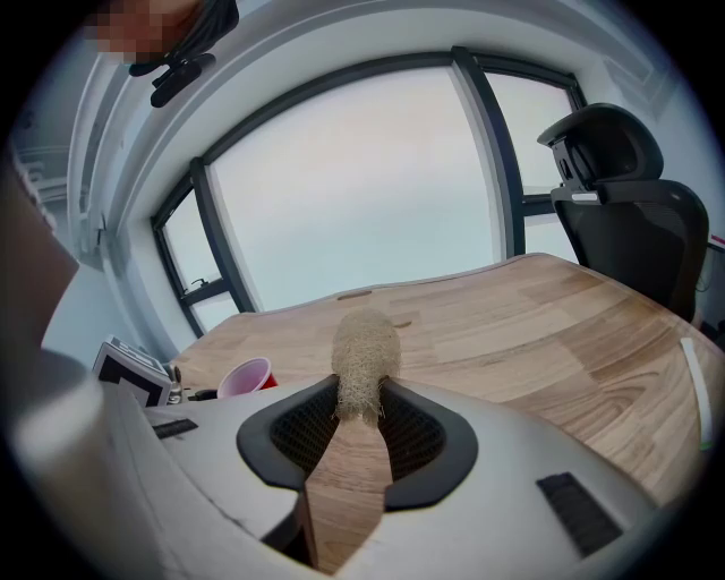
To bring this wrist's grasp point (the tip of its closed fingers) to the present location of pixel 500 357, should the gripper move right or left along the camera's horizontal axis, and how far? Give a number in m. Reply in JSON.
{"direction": "right", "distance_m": 0.193}

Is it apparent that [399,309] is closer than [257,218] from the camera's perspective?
Yes

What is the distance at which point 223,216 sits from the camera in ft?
2.944

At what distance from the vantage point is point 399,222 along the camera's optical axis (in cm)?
79.3

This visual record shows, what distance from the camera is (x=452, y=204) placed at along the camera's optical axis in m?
0.720

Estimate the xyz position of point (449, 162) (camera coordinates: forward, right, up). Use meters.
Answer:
(0.648, 0.411, 0.593)

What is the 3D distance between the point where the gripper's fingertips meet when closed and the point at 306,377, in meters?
0.200

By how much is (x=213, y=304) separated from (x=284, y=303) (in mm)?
720

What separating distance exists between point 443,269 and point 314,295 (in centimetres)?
74.8

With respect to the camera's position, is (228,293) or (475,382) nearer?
(475,382)

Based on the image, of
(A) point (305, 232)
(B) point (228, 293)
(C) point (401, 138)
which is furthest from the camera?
(B) point (228, 293)

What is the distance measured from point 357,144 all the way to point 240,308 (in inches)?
47.38

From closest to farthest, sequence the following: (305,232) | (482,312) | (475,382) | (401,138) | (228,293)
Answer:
(475,382) < (482,312) < (401,138) < (305,232) < (228,293)

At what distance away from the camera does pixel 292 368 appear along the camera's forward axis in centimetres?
28.8

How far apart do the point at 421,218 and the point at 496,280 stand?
51.5 cm

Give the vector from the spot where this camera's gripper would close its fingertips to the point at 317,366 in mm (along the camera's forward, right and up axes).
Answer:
(174, -71, -85)

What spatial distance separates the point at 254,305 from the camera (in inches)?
42.89

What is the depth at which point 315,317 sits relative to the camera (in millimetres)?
476

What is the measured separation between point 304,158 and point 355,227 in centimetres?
45.7

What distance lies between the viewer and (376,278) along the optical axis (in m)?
0.916

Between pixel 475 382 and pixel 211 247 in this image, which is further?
pixel 211 247

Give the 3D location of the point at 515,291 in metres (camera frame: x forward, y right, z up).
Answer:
(0.298, 0.335, -0.008)

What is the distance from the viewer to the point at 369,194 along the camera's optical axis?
762 millimetres

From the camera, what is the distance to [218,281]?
3.345 ft

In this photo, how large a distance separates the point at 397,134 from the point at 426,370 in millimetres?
940

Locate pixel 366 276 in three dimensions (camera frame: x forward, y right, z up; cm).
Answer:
(92.1, 2.5, 6.1)

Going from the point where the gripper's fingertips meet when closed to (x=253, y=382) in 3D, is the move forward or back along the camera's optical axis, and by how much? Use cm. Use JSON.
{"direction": "forward", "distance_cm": 7.9}
